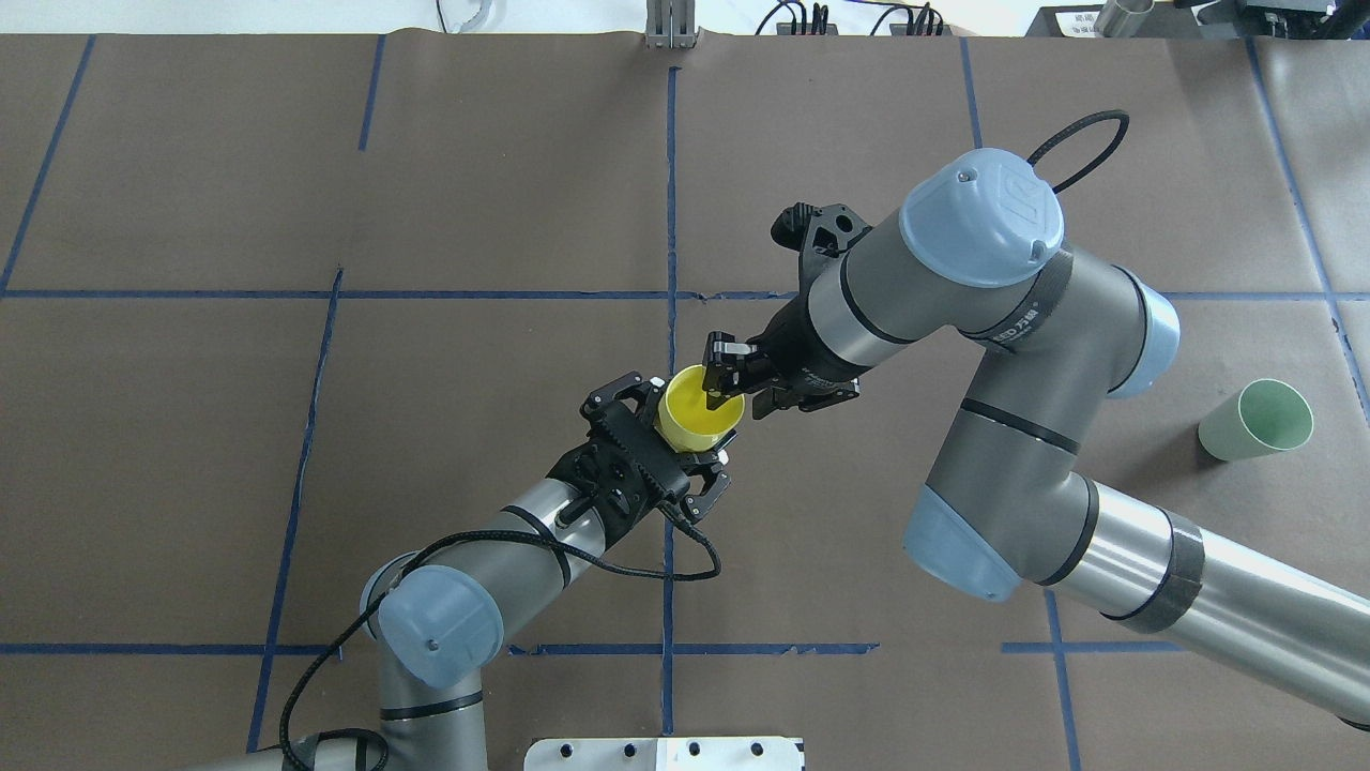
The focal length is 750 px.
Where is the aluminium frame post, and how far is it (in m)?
(670, 24), 0.992 m
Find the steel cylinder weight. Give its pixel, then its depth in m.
(1116, 18), 1.076 m
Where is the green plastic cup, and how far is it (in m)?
(1265, 416), 0.811 m
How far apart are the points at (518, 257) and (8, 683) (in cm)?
66.8
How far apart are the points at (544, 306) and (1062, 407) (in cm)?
60.6
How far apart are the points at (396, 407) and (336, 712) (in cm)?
31.7
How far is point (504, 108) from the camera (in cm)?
98.8
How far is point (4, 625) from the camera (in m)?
0.76
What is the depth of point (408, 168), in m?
0.96
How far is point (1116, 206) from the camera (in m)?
0.94
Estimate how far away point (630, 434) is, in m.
0.53
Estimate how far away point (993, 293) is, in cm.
42.3
